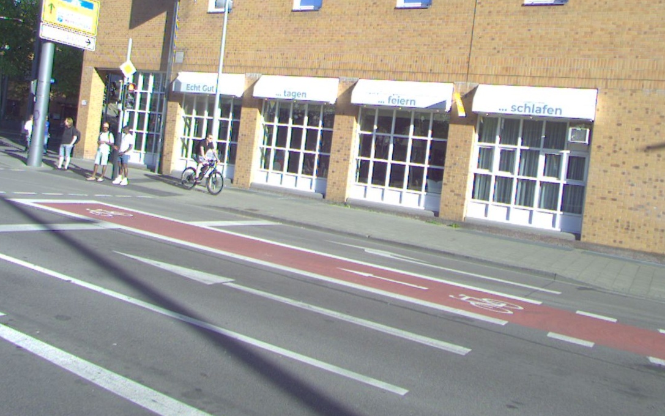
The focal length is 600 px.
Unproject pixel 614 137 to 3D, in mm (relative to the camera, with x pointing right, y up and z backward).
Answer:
(7130, 1718, -15318)

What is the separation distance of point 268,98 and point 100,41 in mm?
9820

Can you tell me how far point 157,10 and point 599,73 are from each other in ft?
54.5

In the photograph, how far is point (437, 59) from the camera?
693 inches

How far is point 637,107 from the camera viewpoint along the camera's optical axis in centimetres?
1504

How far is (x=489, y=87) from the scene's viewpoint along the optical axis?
55.2ft

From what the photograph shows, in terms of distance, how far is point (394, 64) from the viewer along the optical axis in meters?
18.3

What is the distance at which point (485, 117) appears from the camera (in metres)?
17.2

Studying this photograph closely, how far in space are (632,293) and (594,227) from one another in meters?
4.95

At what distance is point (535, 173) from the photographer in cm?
1666

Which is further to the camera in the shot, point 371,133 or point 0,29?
point 0,29

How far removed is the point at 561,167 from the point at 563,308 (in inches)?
328

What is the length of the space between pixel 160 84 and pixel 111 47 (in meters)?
3.28

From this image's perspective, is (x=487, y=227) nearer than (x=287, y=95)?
Yes

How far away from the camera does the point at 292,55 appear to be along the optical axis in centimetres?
2018

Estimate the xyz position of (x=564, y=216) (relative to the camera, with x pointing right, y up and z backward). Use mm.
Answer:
(6151, -213, -16210)

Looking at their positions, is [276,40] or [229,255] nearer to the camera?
[229,255]

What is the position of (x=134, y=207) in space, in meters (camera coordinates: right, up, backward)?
(-4.54, 0.02, -13.75)

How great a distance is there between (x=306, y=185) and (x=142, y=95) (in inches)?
362

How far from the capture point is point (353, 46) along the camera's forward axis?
19.0 meters

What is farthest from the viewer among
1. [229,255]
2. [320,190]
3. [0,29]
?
[0,29]

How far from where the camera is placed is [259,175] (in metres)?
21.2

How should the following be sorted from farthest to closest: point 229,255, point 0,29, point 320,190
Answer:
1. point 0,29
2. point 320,190
3. point 229,255
